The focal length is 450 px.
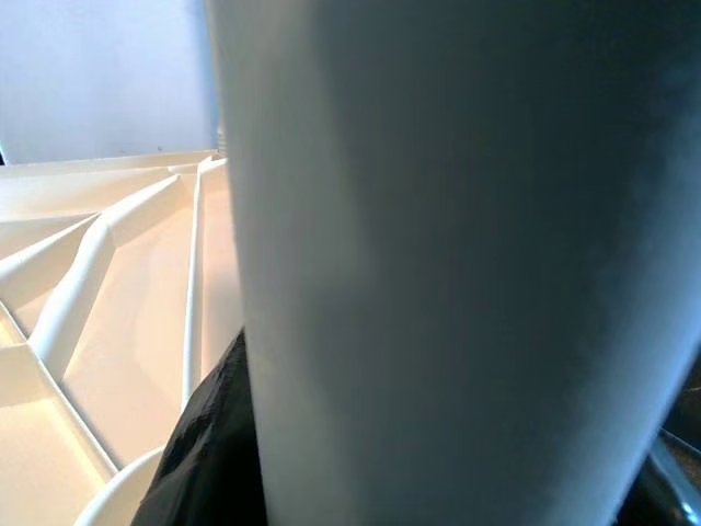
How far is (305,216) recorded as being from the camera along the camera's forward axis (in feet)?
0.168

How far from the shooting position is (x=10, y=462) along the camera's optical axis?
7.64 inches

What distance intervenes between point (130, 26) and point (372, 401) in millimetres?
606

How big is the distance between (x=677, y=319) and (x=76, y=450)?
0.232 m

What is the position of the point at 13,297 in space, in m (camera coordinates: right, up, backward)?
(-0.254, -0.029, -0.331)

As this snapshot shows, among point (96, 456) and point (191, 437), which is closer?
point (191, 437)

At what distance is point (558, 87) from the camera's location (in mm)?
41

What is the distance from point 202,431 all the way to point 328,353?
0.96 inches

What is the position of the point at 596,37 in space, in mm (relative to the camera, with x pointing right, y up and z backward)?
(22, 20, -40)

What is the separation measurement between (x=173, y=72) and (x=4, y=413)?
44.7 cm

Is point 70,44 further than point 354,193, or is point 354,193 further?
point 70,44

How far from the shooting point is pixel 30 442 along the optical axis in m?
0.204

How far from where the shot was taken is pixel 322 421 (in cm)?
5.8

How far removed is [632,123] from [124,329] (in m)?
0.312

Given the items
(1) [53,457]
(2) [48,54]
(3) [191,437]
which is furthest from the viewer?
(2) [48,54]

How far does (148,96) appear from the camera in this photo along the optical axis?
1.782 ft

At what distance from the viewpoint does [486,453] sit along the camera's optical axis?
5.5 centimetres

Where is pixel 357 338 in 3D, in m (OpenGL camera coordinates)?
(0.001, -0.009, -0.053)

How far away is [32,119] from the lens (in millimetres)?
520

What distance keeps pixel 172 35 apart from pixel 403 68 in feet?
1.943

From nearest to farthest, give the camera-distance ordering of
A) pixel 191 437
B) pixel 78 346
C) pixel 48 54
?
pixel 191 437 → pixel 78 346 → pixel 48 54

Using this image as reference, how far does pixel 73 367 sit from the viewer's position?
255 mm

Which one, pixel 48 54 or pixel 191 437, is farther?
pixel 48 54
